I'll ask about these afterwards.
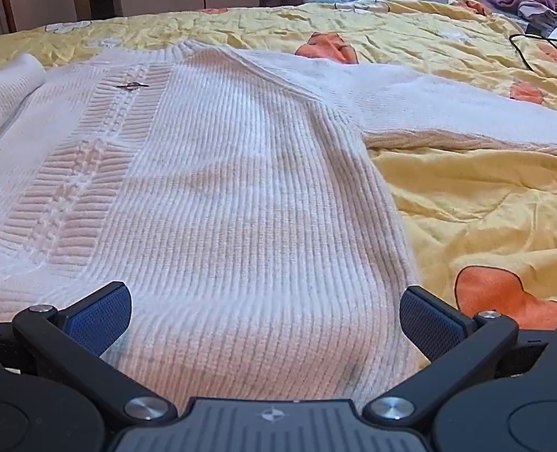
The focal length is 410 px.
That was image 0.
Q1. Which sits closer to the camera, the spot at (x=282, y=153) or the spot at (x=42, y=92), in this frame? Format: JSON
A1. {"result": "spot at (x=282, y=153)"}

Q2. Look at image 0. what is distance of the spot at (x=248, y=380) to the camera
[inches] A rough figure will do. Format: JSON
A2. {"result_in": 7}

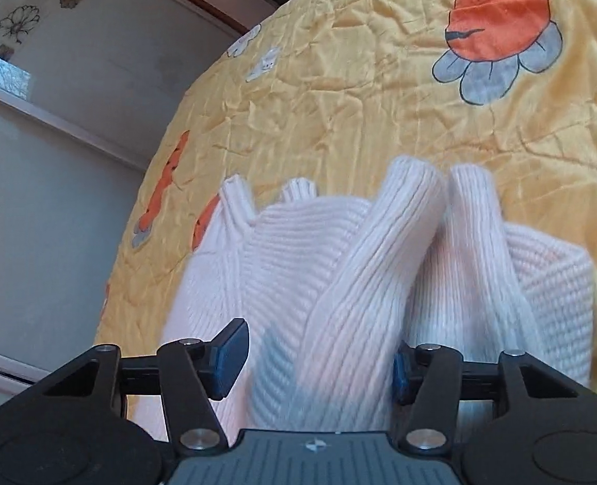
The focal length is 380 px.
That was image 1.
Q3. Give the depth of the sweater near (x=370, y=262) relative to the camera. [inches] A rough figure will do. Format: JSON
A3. {"result_in": 5}

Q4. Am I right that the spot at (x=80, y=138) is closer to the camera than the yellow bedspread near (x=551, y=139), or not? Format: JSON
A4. {"result": false}

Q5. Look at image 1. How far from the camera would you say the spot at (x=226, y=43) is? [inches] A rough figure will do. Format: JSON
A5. {"result_in": 56}

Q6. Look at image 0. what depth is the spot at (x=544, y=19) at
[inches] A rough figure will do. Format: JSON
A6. {"result_in": 33}

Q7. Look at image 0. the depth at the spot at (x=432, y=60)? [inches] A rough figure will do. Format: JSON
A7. {"result_in": 19}

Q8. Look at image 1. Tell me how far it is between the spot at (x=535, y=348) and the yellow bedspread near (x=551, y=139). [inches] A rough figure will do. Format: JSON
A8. {"result_in": 4}

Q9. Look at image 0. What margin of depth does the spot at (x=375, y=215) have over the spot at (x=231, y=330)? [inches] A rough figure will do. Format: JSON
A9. {"result_in": 3}

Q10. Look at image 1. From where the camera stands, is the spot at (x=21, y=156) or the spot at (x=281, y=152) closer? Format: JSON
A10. {"result": "spot at (x=281, y=152)"}

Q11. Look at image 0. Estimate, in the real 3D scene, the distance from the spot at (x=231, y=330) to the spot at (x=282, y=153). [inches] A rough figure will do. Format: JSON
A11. {"result_in": 7}

